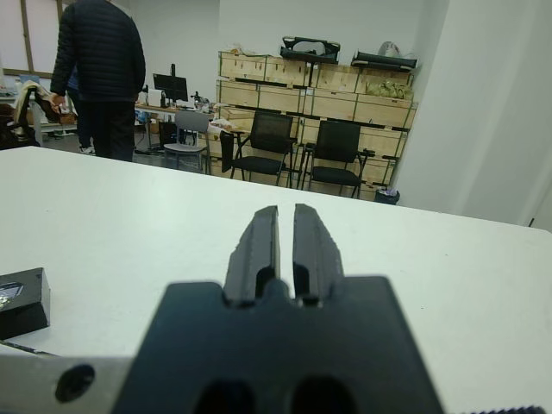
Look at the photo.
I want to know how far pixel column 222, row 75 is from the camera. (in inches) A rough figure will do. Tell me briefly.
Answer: From where the picture was taken, pixel column 222, row 75 is about 113 inches away.
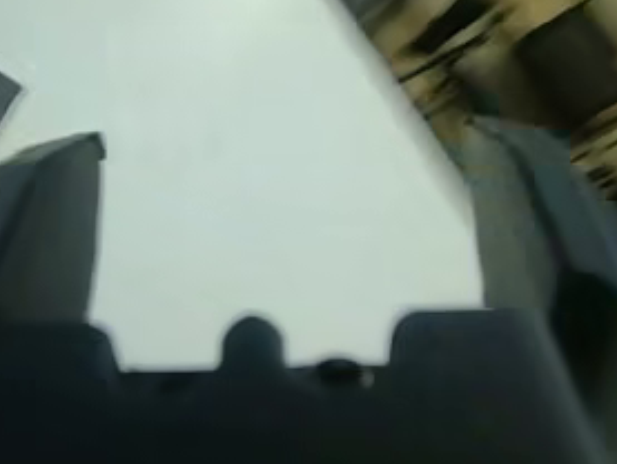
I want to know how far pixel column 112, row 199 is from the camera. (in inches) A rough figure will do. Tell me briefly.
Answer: From where the picture was taken, pixel column 112, row 199 is about 12 inches away.
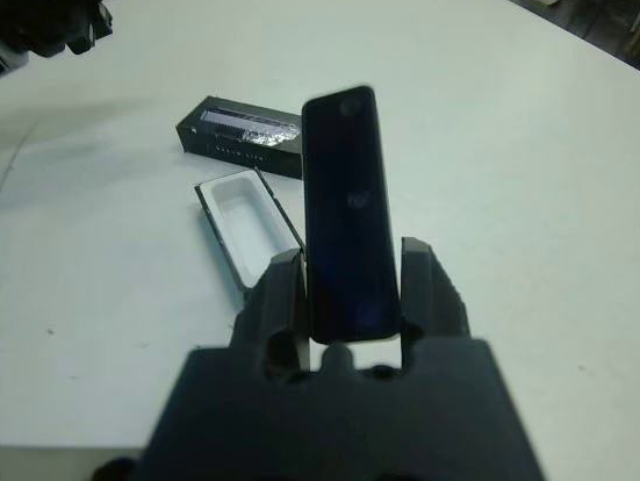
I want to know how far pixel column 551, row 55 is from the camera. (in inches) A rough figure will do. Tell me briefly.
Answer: From where the picture was taken, pixel column 551, row 55 is about 18 inches away.
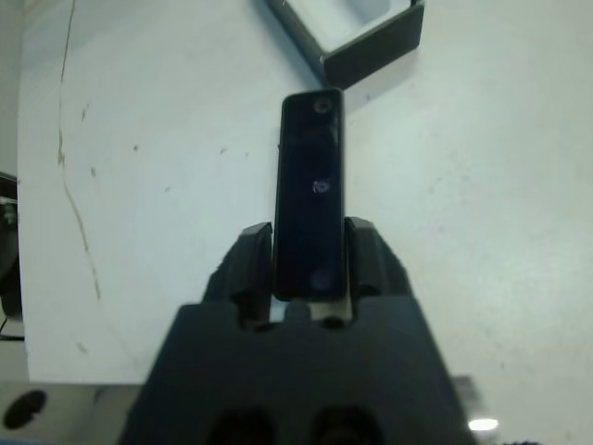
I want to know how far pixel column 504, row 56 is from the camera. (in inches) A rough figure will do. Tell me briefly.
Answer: From where the picture was taken, pixel column 504, row 56 is about 5 inches away.
